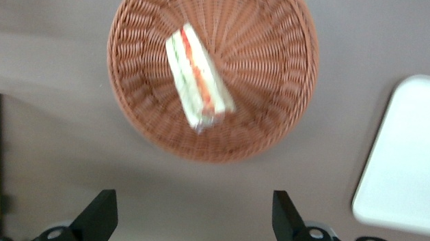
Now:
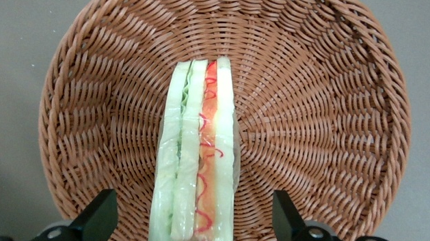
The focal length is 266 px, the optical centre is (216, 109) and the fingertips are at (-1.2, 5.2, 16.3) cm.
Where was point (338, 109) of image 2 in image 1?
[280, 34]
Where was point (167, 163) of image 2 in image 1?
[181, 86]
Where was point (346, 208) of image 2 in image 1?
[294, 93]
